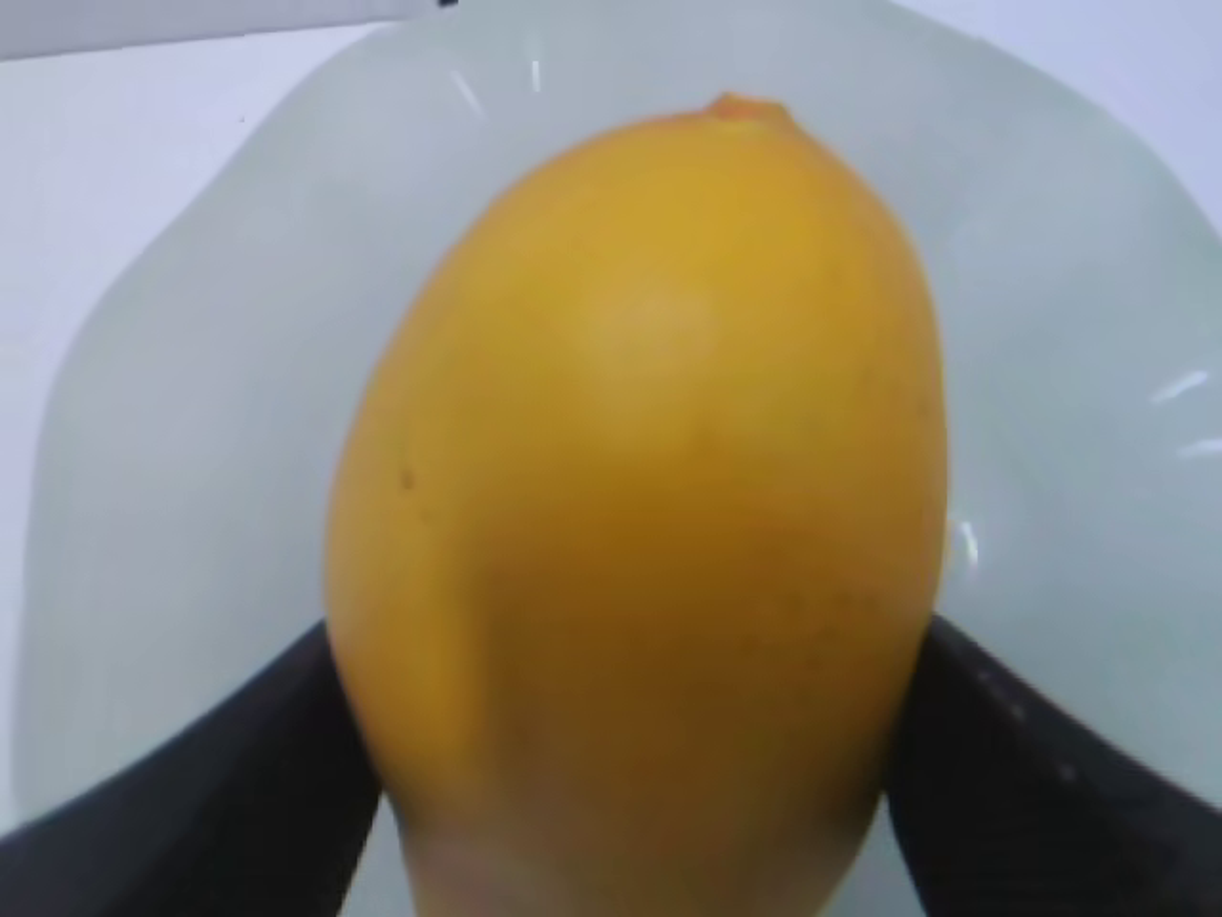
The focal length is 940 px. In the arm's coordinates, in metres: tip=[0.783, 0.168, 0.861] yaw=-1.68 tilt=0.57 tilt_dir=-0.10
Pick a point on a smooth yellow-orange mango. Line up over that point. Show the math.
Smooth yellow-orange mango: at (638, 516)
Where the gripper would land: (632, 703)
Gap right in the image ≈ -0.001 m
Gap up in the image ≈ 0.018 m
Image right, in the arm's axes = (cos(yaw), sin(yaw)) = (cos(-1.68), sin(-1.68)) = (-0.109, -0.994)
Image up, in the arm's axes = (-sin(yaw), cos(yaw)) = (0.994, -0.109)
Move = gap right × image right + gap up × image up = -0.001 × (-0.109, -0.994) + 0.018 × (0.994, -0.109) = (0.018, -0.001) m
New position = tip + move = (0.783, 0.168) + (0.018, -0.001) = (0.801, 0.167) m
Length of the move = √(0.018² + (-0.001)²) = 0.018 m
Lined up to begin with (within 0.02 m)? 0.018 < 0.02, so yes
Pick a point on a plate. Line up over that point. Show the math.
Plate: at (172, 440)
Where the gripper would land: (632, 703)
Gap right in the image ≈ -0.083 m
Gap up in the image ≈ 0.041 m
Image right, in the arm's axes = (cos(yaw), sin(yaw)) = (cos(-1.68), sin(-1.68)) = (-0.109, -0.994)
Image up, in the arm's axes = (-sin(yaw), cos(yaw)) = (0.994, -0.109)
Move = gap right × image right + gap up × image up = -0.083 × (-0.109, -0.994) + 0.041 × (0.994, -0.109) = (0.050, 0.078) m
New position = tip + move = (0.783, 0.168) + (0.050, 0.078) = (0.833, 0.246) m
Length of the move = √(0.050² + 0.078²) = 0.093 m
Lined up to begin with (within 0.02 m)? 0.093 ≥ 0.02, so no
